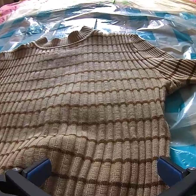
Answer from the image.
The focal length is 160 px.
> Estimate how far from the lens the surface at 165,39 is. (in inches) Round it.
Maybe 14 inches.
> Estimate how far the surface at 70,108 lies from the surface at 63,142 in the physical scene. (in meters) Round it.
About 0.06 meters, straight-line.
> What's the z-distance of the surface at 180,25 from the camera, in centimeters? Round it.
Looks like 40 centimeters.
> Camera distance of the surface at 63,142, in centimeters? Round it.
The surface at 63,142 sits about 17 centimeters away.
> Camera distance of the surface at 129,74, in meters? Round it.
That's 0.26 meters.
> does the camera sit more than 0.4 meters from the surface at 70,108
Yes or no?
No.
